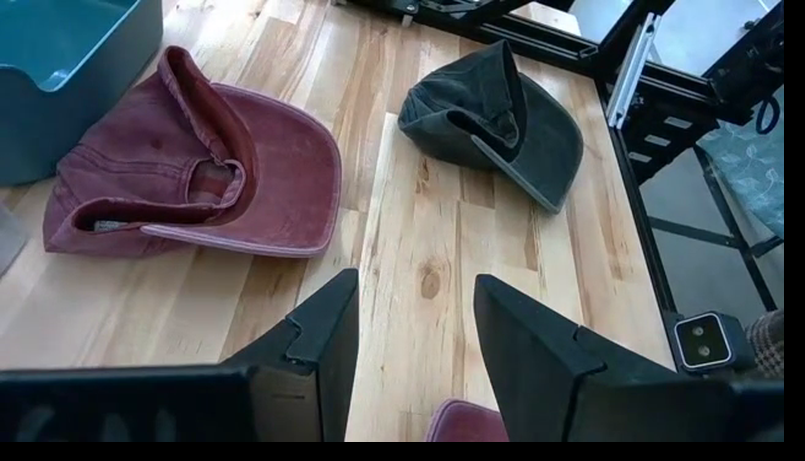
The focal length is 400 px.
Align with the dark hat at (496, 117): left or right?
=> right
